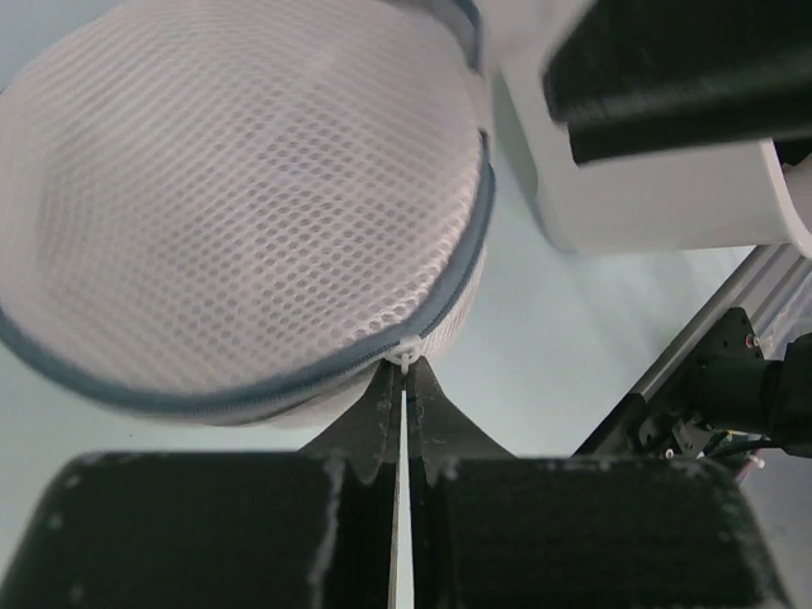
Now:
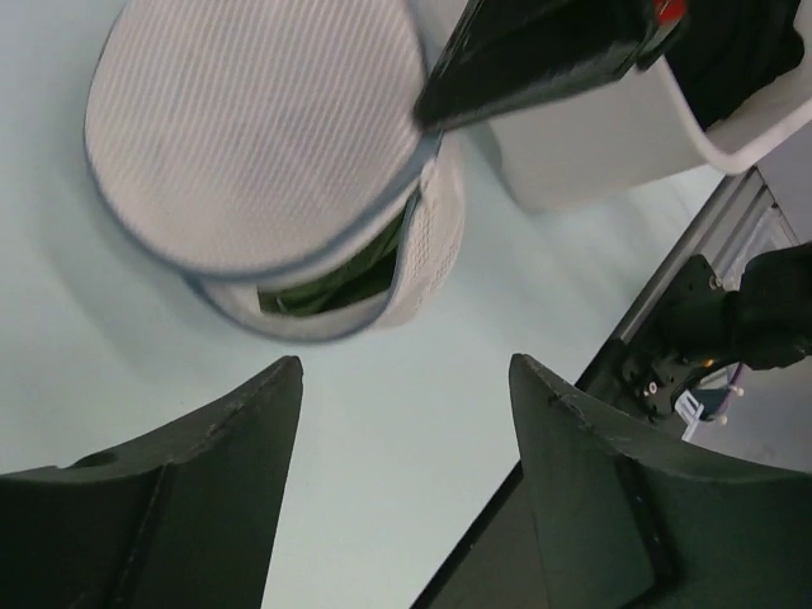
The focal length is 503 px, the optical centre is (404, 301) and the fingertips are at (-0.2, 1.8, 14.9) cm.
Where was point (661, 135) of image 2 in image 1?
[735, 199]
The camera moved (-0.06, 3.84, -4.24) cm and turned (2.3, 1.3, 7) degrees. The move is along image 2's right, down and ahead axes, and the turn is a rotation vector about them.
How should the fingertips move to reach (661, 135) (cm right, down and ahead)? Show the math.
In image 1: (735, 199)
Lens distortion: small
Corrected for the turn = (735, 199) rotated by (-2.3, -1.3, -7) degrees = (703, 183)
Parallax in y = 183 − 135 = 48 px
Pixels from centre = 183 − 301 = -118 px
Depth = (focal length × move down − pixels from centre × move ahead) ÷ parallax = (503 × 3.84 − (-118) × (-4.24)) ÷ 48 = (1931.52 − 500.32) ÷ 48 = 1431.2 ÷ 48 = 29.8 cm
Right of the camera ≈ 15.5 cm
Down from the camera ≈ -9.9 cm
From the fingertips = (right, down, depth) − fingertips = (15.5, -9.9, 29.8) − (-0.2, 1.8, 14.9) = (15.7, -11.7, 14.9) cm
Between the fingers? no
